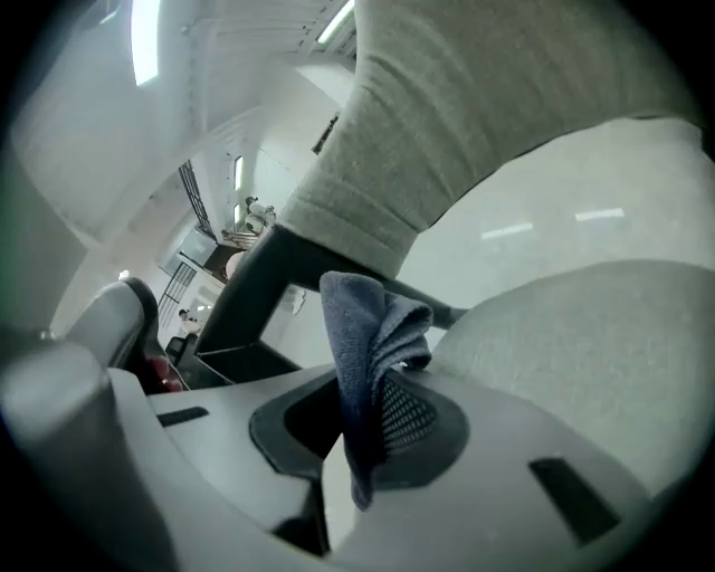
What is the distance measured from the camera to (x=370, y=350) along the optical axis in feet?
0.266

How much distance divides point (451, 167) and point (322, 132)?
3.262 meters

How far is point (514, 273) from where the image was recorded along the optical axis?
1.684ft

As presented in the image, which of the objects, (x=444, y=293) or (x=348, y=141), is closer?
(x=348, y=141)

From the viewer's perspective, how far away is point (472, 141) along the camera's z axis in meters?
0.104

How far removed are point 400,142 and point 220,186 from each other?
201.30 inches

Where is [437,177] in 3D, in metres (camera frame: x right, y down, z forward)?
(0.065, -0.090, 0.126)

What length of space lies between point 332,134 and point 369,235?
0.286 feet

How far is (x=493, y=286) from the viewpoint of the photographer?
1.836 ft

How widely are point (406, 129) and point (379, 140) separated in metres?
0.026

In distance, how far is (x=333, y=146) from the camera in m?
0.106

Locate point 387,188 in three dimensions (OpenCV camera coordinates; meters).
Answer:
(0.019, -0.074, 0.123)

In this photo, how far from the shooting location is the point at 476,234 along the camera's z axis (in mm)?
749

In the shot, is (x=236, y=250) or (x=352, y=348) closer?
(x=352, y=348)

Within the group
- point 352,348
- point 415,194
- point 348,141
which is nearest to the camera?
point 352,348

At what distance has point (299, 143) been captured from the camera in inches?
98.15

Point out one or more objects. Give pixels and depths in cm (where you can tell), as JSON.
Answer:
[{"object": "cloth", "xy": [363, 336], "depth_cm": 8.1}, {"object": "seat", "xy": [581, 336]}]

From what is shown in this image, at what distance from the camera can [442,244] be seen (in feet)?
2.935
